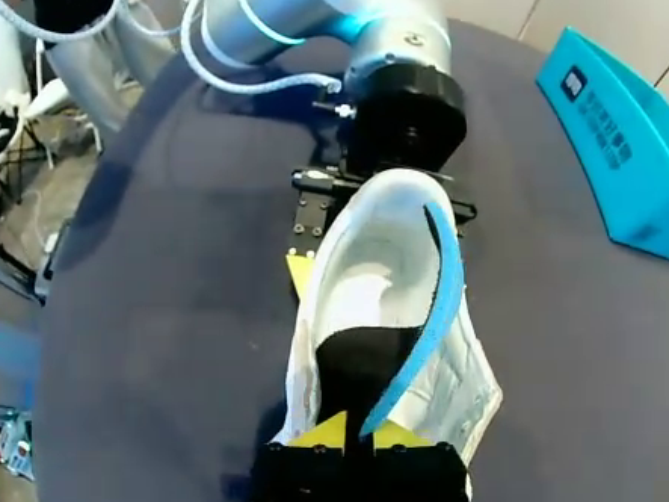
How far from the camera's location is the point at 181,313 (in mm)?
229

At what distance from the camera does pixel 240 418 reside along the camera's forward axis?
0.20 metres

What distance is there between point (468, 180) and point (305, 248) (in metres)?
0.20

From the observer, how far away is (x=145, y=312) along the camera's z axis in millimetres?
228

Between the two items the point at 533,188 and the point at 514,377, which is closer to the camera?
the point at 514,377

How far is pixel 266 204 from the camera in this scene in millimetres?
278

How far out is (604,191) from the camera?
30.6 cm

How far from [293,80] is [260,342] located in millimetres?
240

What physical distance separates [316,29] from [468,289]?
28.1 centimetres

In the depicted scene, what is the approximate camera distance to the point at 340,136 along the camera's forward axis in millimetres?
322

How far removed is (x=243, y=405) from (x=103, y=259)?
195 millimetres

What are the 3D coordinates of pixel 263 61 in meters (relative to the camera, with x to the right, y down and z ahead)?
(-0.079, -0.207, 0.295)

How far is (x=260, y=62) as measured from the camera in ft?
0.97

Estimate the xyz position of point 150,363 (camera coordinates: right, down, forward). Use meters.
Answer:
(-0.147, 0.082, 0.209)

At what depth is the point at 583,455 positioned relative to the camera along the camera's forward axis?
0.18 meters

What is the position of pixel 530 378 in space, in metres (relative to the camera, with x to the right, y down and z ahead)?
(0.166, 0.104, 0.216)

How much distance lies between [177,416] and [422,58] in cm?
33.3

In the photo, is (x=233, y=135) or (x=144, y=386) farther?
(x=233, y=135)

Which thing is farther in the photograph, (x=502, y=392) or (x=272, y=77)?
(x=272, y=77)

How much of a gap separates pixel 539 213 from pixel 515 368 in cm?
17.8

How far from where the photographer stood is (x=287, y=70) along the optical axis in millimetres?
383

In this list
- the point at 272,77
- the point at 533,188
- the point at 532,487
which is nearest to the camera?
the point at 532,487

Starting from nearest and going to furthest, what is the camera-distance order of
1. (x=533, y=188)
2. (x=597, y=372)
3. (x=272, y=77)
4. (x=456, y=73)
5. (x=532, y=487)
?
(x=532, y=487) → (x=597, y=372) → (x=533, y=188) → (x=272, y=77) → (x=456, y=73)
